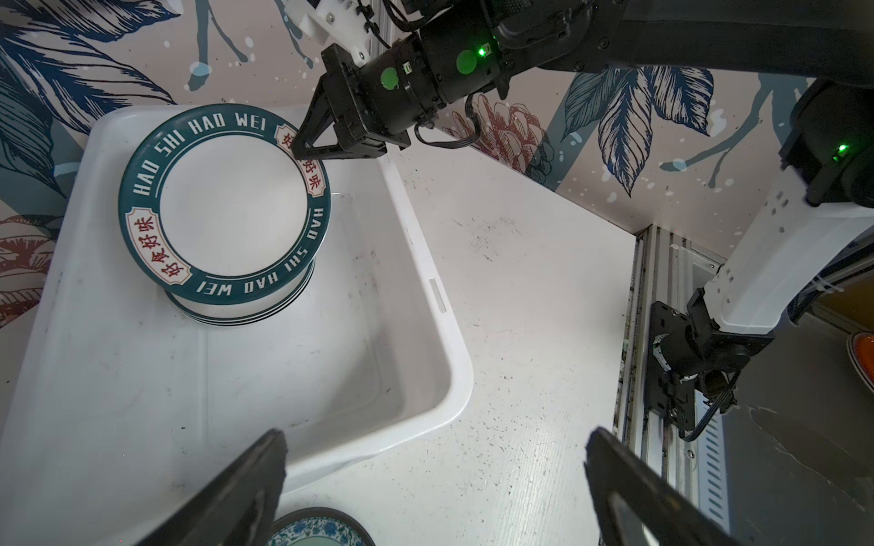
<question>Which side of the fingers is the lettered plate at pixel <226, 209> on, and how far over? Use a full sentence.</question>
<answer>Compared with the fingertips, the lettered plate at pixel <226, 209> sits off to the side by 7.7 inches to the left.</answer>
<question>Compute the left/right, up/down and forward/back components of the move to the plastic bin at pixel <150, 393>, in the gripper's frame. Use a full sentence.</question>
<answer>You'd move 12.2 inches to the left, 7.1 inches down and 7.3 inches forward.</answer>
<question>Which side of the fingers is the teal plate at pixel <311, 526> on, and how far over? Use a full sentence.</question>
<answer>Compared with the fingertips, the teal plate at pixel <311, 526> sits off to the side by 4.8 inches to the left.</answer>
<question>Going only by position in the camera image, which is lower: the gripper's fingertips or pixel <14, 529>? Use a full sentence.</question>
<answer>Pixel <14, 529> is lower in the camera image.</answer>
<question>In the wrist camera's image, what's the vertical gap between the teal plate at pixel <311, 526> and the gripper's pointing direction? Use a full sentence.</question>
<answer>On the wrist cam picture, the teal plate at pixel <311, 526> is away from where the fingers aim, vertically, by 10.5 inches down.</answer>
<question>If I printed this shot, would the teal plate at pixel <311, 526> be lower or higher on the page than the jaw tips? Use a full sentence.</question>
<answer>The teal plate at pixel <311, 526> is lower in the shot.</answer>
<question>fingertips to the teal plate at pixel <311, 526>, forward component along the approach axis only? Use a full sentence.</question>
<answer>Depth-wise, along the approach, the teal plate at pixel <311, 526> lies in front of the fingers by 4.1 inches.</answer>
